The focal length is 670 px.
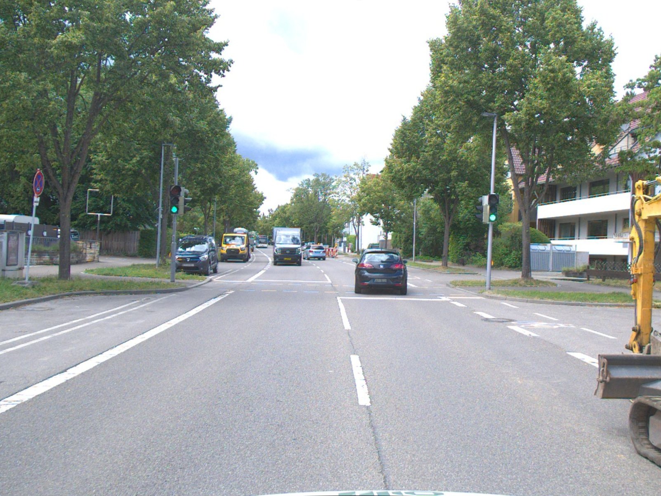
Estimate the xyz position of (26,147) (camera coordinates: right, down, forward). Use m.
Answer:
(-9.92, -3.12, 22.19)

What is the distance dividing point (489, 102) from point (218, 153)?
15.8 meters

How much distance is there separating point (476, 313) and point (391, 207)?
54.5m

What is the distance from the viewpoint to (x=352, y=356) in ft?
30.7

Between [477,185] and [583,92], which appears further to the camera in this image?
[477,185]

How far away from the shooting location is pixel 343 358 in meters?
9.26

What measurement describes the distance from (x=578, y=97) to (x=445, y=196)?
62.6 ft

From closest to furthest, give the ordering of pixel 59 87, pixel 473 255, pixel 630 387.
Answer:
pixel 630 387, pixel 59 87, pixel 473 255

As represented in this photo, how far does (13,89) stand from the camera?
16723mm

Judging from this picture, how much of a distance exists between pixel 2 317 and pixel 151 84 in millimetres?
9841

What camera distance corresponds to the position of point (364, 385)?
24.5ft

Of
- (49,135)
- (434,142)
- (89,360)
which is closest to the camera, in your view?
(89,360)

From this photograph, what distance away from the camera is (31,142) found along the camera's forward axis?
21.4 metres

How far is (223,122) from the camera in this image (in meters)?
35.8

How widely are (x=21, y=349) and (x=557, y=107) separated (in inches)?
789

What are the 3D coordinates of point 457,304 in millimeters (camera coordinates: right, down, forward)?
(3530, 1503, 18492)

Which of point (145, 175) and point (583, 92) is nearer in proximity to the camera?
point (583, 92)

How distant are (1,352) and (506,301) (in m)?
14.4

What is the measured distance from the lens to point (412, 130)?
42717 millimetres

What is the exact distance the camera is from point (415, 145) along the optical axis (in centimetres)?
4237

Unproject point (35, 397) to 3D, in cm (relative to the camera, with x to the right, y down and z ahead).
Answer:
(-290, 140, 670)

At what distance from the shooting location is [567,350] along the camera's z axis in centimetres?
1026

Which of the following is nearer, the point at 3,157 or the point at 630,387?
the point at 630,387
